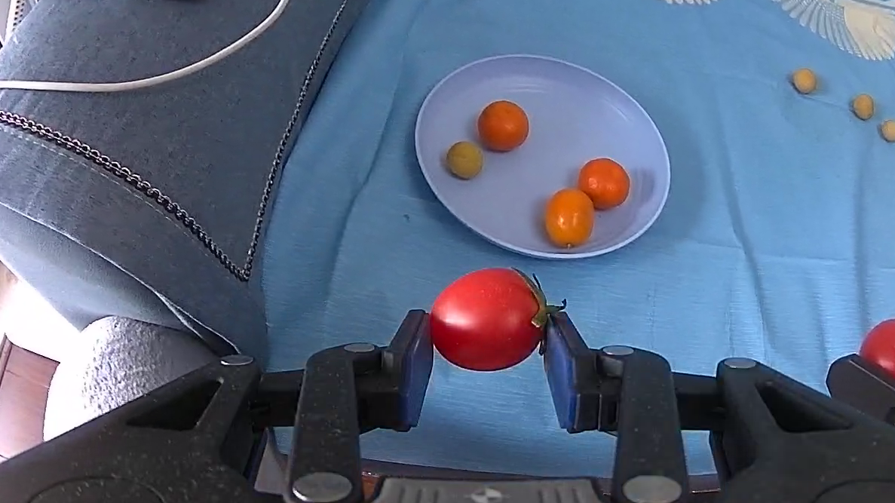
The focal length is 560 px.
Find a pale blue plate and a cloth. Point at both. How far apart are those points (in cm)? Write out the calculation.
Pale blue plate: pixel (628, 130), depth ≈ 45.1 cm
Cloth: pixel (809, 251), depth ≈ 42.1 cm
Gap in the image plane ≈ 18.7 cm
Depth gap = 45.1 - 42.1 = 3.0 cm
Straight-line distance = sqrt(gap in the image plane^2 + depth gap^2) = sqrt(18.7^2 + 3.0^2) = 18.9 cm
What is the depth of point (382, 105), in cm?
44.2
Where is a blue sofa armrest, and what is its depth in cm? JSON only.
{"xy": [186, 131], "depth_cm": 25.1}
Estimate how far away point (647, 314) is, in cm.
37.1
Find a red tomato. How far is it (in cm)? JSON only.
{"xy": [486, 319], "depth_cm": 13.4}
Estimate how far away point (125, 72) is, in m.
0.23
